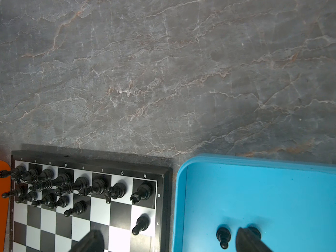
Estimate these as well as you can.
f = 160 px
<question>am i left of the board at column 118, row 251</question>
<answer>No</answer>
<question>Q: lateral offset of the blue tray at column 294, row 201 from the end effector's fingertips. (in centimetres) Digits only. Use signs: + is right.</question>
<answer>+12.9</answer>
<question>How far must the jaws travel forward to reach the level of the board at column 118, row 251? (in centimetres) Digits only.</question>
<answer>6.9</answer>
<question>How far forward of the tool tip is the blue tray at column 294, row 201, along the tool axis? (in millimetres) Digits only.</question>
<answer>60</answer>
